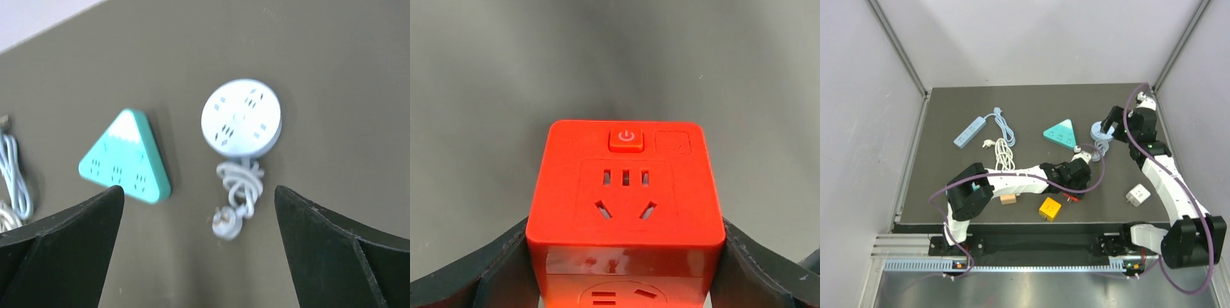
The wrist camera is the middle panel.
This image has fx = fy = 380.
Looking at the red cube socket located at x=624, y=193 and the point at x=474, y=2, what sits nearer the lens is the red cube socket located at x=624, y=193.
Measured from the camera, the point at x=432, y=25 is 16.2 cm away.
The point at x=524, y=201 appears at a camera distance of 18.4 cm.
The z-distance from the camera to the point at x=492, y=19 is 16.6 cm.
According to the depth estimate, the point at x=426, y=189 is 17.5 cm from the camera.
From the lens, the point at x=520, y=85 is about 17.3 cm away.
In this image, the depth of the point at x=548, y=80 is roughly 17.5 cm.
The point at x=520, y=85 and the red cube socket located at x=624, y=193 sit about 8.3 cm from each other.
